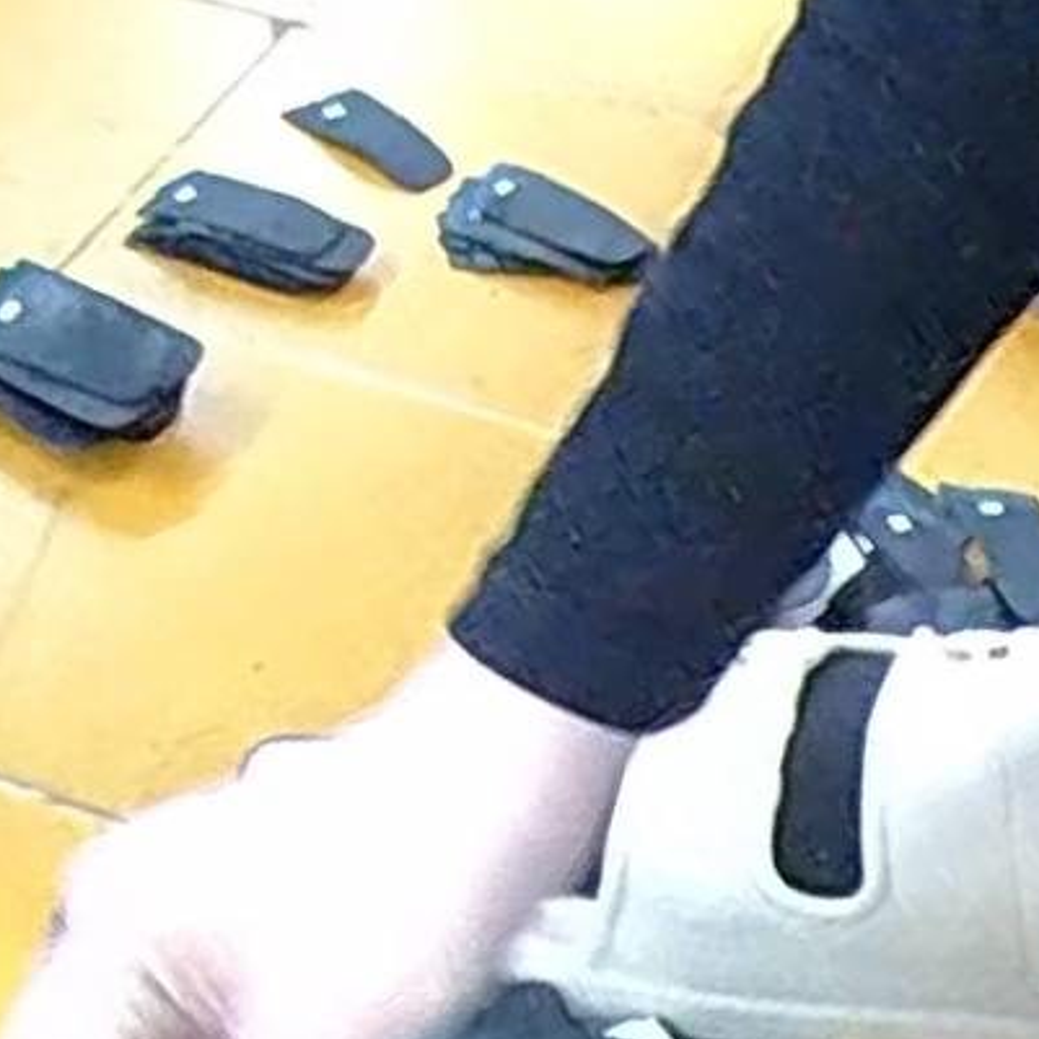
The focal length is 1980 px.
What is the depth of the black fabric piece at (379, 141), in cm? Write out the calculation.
Edges: (311, 100), (447, 183)
Physical size ~ 6.4 cm
Size in the image = sqrt((447 - 311)**2 + (183 - 100)**2) = 159 px
Depth = focal length * physical size / size in the image = 1980 * 6.4 / 159 = 79.7 cm
